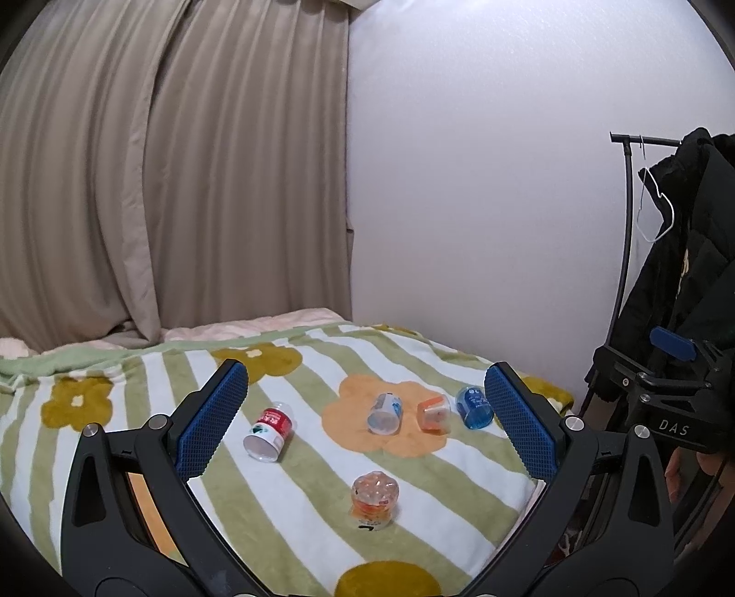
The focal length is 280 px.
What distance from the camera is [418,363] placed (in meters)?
0.696

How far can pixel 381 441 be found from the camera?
0.445 meters

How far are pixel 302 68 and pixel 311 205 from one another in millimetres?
701

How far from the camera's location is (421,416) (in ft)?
1.539

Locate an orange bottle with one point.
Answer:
(373, 501)

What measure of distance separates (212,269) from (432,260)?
0.824 meters

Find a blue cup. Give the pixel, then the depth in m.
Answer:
(475,407), 0.473 m

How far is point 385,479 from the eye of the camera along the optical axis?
0.936 ft

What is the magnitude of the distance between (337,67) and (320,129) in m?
0.385

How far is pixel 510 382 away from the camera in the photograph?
0.304 ft

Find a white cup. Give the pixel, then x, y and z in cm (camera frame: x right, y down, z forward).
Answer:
[384, 413], at (3.2, 21.9, 46.2)

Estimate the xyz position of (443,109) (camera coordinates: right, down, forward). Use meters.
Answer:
(0.269, -0.630, 0.812)

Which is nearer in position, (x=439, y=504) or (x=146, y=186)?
(x=439, y=504)

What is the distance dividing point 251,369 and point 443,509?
1.731 ft

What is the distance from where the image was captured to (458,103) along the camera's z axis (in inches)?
30.18

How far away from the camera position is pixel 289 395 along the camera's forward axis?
562 mm

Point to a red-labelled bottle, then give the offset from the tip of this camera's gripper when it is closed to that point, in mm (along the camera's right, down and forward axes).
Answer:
[268, 432], offset (-161, 201, 272)

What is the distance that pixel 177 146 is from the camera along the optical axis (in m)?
0.793

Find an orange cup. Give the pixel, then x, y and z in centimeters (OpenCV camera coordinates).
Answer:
(434,414), at (12.2, 22.6, 46.3)

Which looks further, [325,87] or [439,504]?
[325,87]

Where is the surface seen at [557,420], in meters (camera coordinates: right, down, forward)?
(0.061, 0.042, 0.068)

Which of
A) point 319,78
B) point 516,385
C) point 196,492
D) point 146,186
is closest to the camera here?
point 516,385
